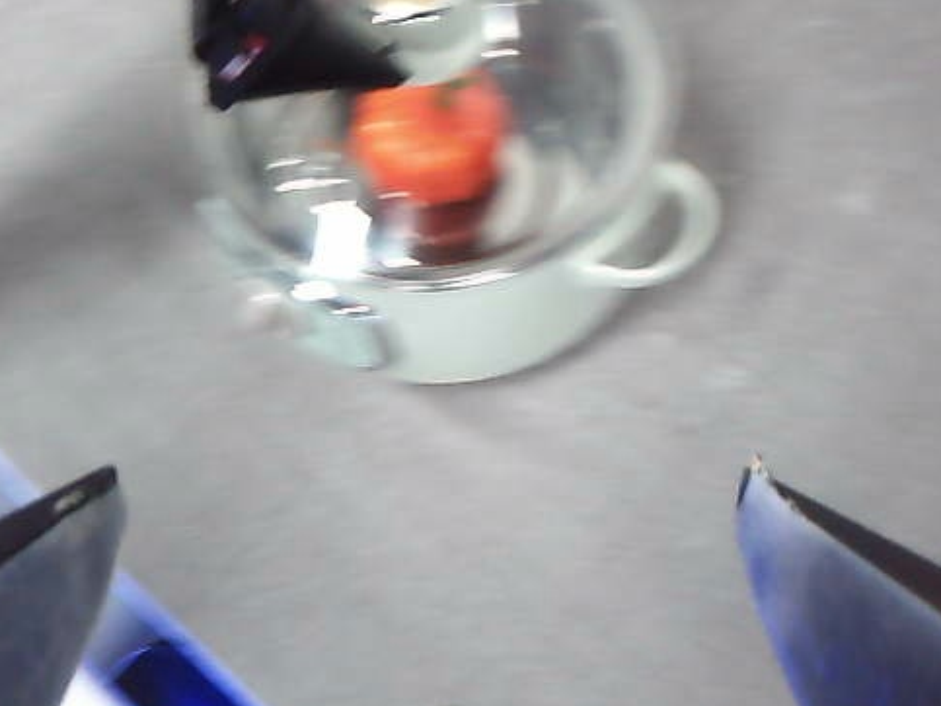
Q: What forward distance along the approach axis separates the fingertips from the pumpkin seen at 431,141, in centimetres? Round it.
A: About 34cm.
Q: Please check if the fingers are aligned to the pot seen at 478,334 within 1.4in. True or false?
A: false
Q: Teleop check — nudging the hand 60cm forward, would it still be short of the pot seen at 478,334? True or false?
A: false
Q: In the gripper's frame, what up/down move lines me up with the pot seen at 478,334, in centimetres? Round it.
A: Down by 9cm.
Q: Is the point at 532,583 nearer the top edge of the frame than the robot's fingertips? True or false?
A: False.
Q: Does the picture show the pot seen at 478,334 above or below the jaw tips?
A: Above.
